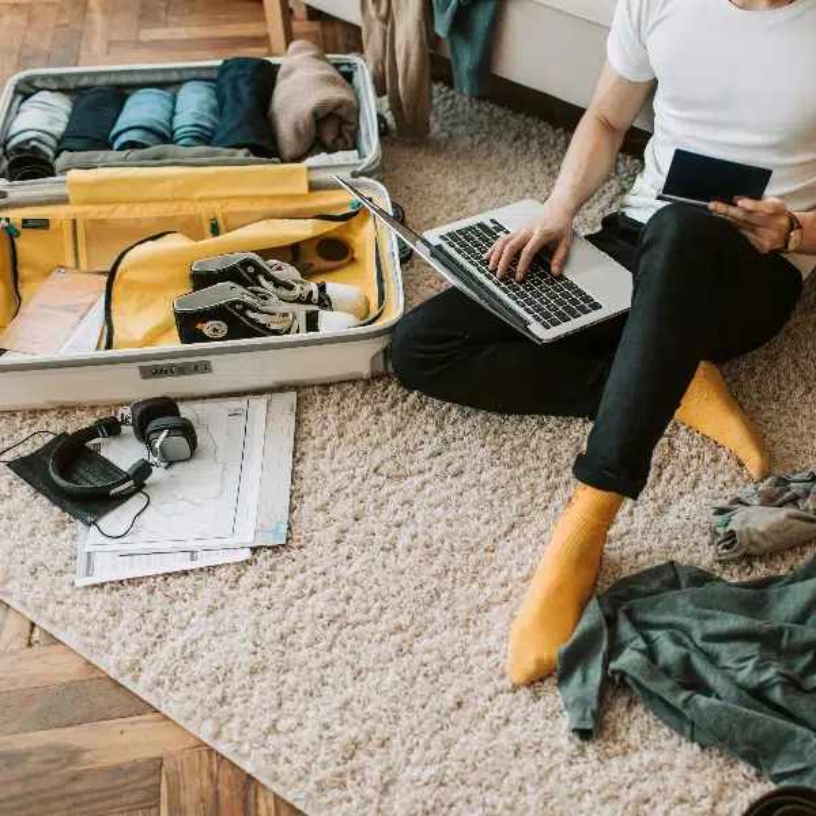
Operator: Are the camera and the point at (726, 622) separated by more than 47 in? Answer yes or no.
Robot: Yes.
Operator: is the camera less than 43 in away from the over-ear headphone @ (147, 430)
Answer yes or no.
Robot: No.
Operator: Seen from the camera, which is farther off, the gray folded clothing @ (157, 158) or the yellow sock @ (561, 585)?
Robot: The gray folded clothing.
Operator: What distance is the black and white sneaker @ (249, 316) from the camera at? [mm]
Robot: 1988 mm.
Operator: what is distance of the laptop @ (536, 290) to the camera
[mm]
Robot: 1895 mm.
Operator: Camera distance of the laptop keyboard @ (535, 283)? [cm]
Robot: 190.4 cm.
